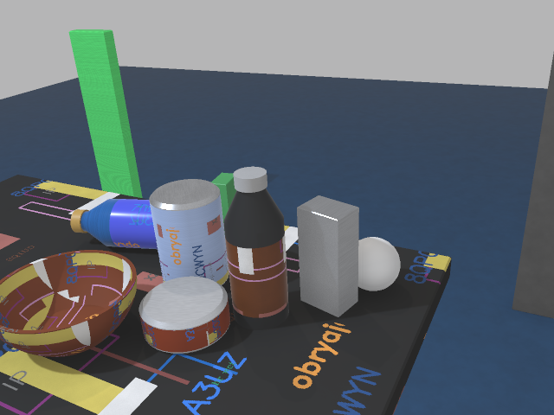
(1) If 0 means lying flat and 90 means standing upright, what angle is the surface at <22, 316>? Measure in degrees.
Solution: About 50 degrees.
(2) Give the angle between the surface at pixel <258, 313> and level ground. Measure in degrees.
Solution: About 90 degrees.
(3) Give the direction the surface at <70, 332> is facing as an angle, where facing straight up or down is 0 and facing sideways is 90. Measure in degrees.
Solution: About 83 degrees.
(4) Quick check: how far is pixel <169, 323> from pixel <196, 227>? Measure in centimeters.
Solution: About 10.5 cm.
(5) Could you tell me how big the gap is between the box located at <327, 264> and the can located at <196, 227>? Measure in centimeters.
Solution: About 9.0 cm.
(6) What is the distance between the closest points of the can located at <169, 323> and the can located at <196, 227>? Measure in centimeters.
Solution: About 0.7 cm.
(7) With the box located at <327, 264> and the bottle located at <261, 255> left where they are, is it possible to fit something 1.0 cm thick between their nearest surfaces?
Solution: Yes.
